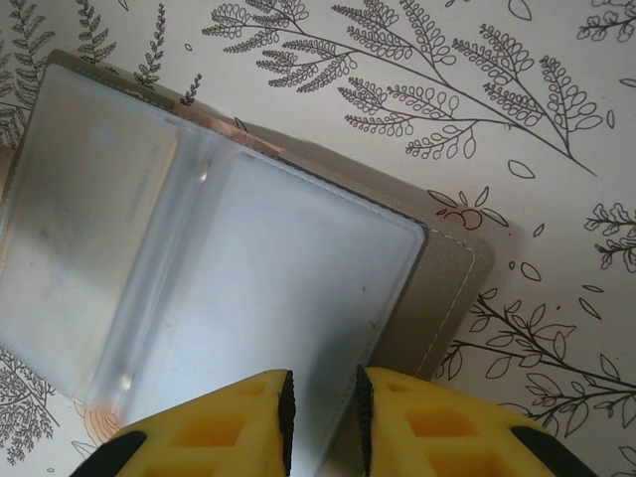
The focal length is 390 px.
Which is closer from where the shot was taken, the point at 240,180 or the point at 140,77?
the point at 240,180

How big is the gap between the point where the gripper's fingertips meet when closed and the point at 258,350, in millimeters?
21

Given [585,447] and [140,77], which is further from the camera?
[140,77]

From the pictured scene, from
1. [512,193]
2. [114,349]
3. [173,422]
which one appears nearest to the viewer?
[173,422]

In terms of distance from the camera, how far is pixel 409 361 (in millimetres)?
93

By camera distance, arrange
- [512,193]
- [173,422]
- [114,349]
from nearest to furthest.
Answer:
[173,422], [512,193], [114,349]

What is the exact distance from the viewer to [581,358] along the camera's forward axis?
85 mm

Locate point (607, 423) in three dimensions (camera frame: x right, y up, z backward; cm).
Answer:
(6.3, -4.1, -8.4)

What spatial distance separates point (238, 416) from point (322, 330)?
0.033 meters

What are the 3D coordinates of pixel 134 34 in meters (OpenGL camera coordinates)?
(-0.061, 0.067, -0.126)

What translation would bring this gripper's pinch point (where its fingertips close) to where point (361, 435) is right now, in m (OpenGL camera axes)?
(0.009, -0.014, -0.003)

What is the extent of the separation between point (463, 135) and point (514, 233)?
0.085 feet

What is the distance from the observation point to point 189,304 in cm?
11.0

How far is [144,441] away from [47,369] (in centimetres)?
9.4

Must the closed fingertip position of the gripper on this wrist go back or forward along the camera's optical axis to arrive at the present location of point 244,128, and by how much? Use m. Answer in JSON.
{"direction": "forward", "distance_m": 0.019}

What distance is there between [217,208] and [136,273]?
3.4 cm

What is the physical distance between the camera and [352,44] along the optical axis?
0.101 meters

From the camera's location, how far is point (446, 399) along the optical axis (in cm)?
7.2

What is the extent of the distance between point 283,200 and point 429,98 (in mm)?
44

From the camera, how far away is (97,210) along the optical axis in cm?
11.9

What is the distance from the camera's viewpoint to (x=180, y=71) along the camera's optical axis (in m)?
0.120

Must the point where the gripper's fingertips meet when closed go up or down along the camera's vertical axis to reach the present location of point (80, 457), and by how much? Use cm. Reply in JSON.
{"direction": "down", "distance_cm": 4.3}

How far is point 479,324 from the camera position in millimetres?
92

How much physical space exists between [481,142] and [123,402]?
0.128 meters

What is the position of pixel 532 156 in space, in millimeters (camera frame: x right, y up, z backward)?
(48, 19, -88)

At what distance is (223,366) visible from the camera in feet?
0.352

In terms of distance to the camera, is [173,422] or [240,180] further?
[240,180]
